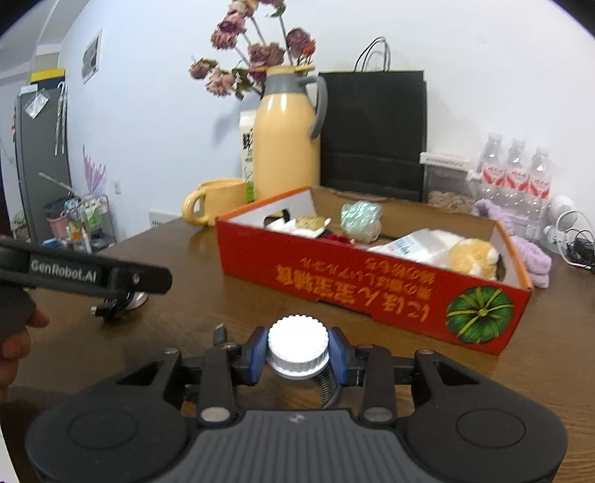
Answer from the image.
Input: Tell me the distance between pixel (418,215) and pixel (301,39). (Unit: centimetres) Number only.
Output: 44.4
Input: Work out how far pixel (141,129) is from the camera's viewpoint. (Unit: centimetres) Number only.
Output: 108.3
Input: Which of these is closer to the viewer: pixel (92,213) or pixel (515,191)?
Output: pixel (515,191)
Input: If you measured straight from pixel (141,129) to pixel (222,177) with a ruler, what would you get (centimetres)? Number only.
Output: 63.1
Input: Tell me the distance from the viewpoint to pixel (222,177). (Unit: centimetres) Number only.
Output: 94.4
